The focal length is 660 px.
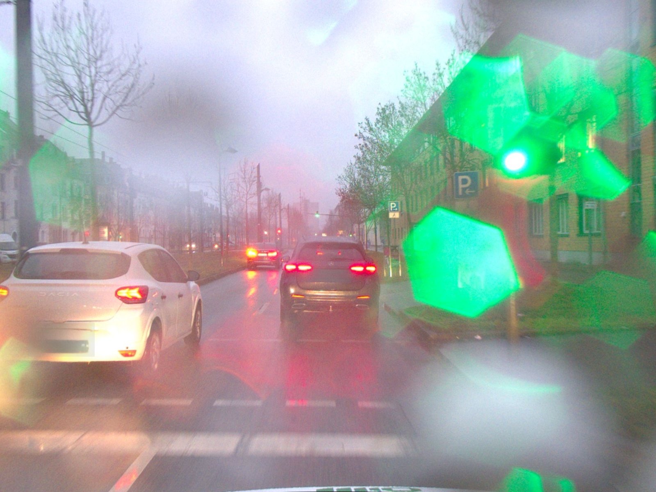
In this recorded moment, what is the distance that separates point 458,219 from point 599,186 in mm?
17472

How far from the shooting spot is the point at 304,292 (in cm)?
1150

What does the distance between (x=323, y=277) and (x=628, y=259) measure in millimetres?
18163

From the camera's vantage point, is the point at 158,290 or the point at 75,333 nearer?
the point at 75,333

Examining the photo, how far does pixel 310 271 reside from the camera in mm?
11489

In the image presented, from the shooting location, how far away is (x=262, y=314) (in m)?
11.3

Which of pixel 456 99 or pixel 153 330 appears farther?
pixel 456 99

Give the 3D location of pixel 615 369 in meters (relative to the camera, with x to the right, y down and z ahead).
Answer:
(3.33, 1.37, 7.65)

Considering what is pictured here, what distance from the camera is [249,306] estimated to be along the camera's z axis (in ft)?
37.3

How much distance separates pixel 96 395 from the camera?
20.8ft

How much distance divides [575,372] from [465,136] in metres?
8.51

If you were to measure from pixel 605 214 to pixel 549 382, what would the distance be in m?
23.9

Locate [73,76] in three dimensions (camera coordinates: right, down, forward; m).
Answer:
(-6.34, -4.02, 16.54)

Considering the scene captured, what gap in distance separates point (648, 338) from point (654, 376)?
2711mm

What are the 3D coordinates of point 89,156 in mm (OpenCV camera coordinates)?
(-6090, -2180, 16979)

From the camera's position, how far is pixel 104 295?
6.44 metres

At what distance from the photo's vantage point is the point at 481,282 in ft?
49.6

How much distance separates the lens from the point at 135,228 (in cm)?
677

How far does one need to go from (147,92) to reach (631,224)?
19.7m

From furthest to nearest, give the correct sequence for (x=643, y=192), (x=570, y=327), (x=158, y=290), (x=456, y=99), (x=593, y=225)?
1. (x=593, y=225)
2. (x=643, y=192)
3. (x=456, y=99)
4. (x=570, y=327)
5. (x=158, y=290)

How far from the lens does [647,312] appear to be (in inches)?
475

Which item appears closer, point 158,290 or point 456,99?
point 158,290

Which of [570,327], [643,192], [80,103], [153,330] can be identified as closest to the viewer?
[153,330]
